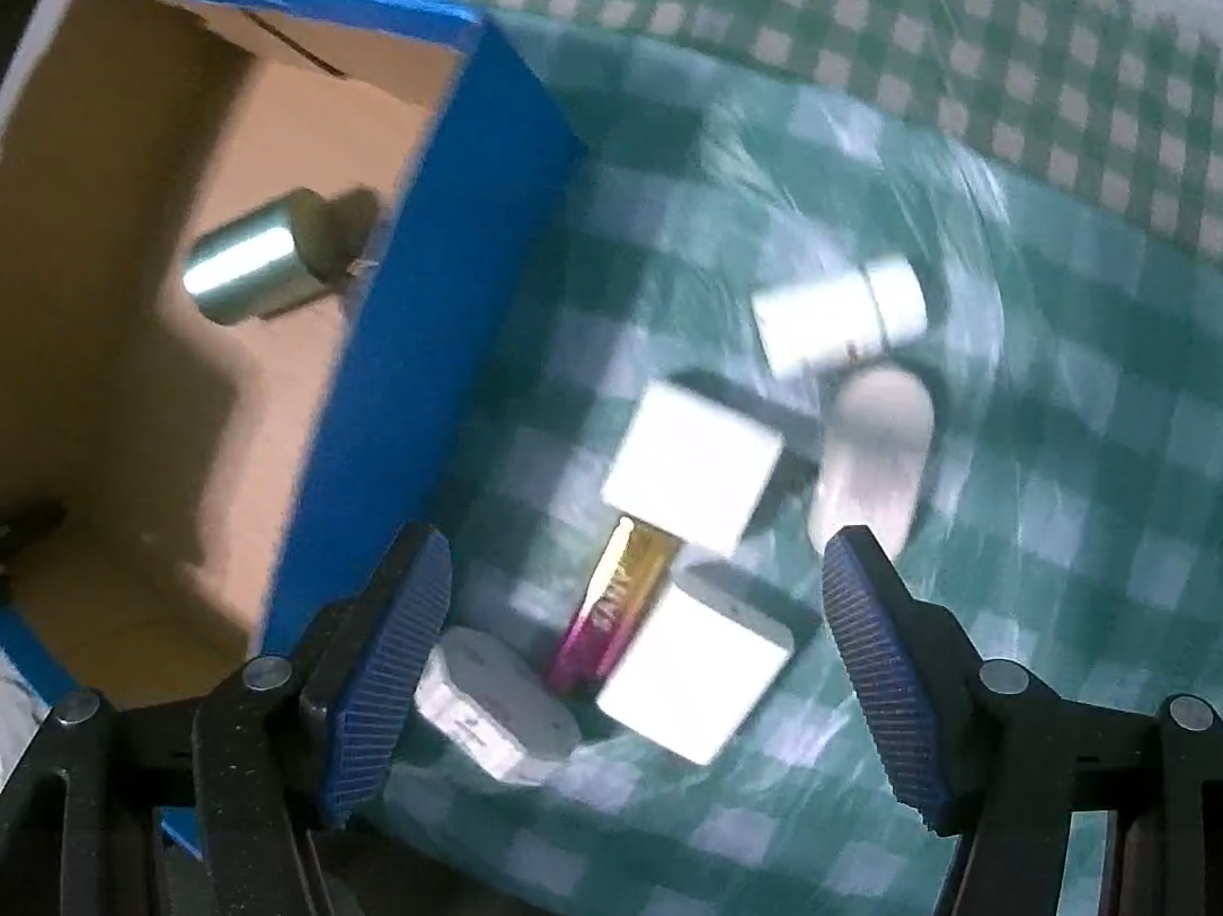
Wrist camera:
Input: More than 56 mm wide: is that true of the white cylinder at (x=834, y=321)?
Options: No | Yes
Output: No
Input: How far does the white cylinder at (x=834, y=321) lie from the point of view of this shot?
Options: 367 mm | 142 mm | 229 mm
Output: 229 mm
